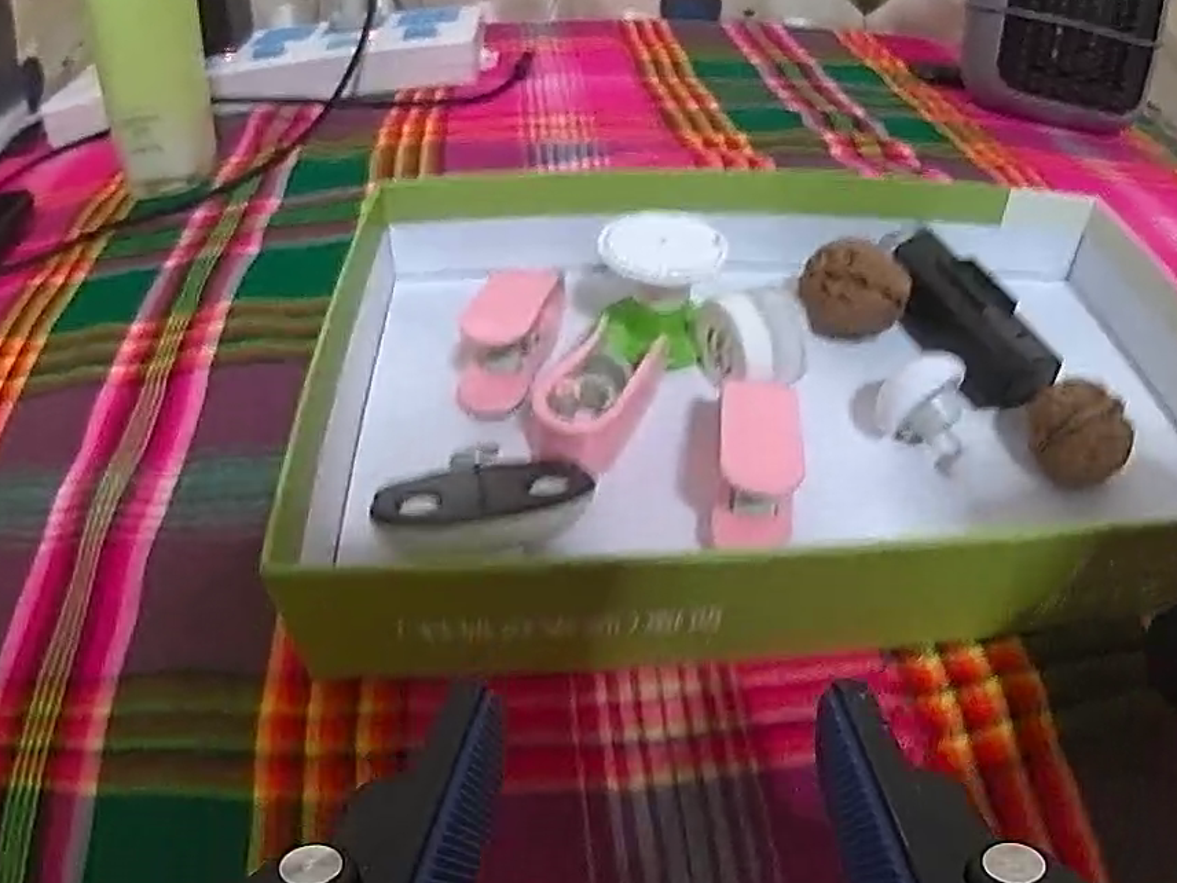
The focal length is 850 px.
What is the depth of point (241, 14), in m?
0.37
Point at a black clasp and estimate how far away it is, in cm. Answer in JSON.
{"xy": [480, 497], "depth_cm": 16.3}
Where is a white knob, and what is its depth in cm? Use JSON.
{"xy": [912, 398], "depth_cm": 19.6}
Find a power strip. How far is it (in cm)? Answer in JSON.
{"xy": [334, 48], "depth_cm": 36.6}
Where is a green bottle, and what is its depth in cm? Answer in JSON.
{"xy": [150, 26], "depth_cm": 25.4}
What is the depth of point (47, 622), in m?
0.16
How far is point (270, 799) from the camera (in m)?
0.14
